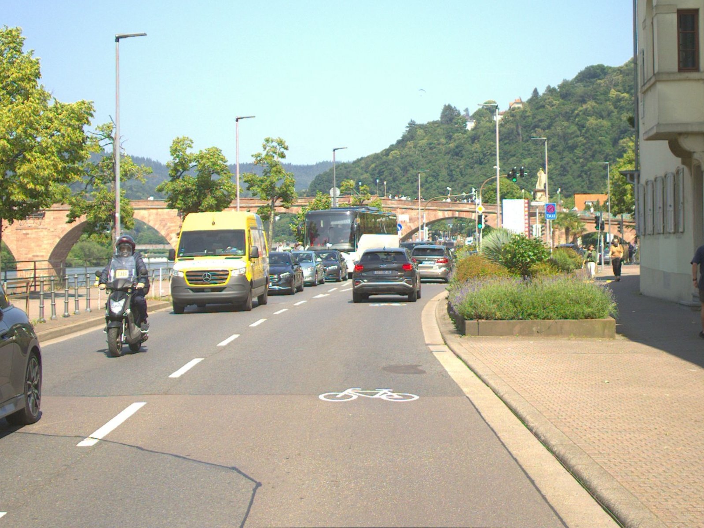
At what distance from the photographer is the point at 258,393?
1548cm

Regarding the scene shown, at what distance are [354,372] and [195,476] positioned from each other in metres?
8.19

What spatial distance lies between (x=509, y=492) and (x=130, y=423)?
14.7 ft

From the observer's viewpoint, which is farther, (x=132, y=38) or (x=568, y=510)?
(x=132, y=38)

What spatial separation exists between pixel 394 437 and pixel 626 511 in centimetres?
375

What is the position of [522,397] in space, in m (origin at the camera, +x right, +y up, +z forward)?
(1.66, -1.30, 14.72)

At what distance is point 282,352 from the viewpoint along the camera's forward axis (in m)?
21.5

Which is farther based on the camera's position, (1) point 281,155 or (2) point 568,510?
(1) point 281,155

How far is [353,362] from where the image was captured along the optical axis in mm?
19500

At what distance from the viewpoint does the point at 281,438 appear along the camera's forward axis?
11.8m

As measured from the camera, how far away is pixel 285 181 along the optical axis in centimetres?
7903

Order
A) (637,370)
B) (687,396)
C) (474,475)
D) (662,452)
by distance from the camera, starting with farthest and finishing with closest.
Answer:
(637,370), (687,396), (662,452), (474,475)

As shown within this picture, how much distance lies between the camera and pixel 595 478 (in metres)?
9.65

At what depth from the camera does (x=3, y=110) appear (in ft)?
138

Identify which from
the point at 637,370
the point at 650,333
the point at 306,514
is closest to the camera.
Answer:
the point at 306,514

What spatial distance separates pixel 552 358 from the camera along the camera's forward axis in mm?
19634

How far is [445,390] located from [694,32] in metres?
17.6

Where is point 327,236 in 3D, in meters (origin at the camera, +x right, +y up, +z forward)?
(-1.21, 1.33, 73.70)

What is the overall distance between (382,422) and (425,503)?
13.1 feet

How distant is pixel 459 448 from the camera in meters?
11.5

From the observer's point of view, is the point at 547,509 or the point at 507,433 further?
the point at 507,433

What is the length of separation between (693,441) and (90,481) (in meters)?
4.57

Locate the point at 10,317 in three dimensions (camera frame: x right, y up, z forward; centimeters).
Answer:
(-259, -40, 1149)
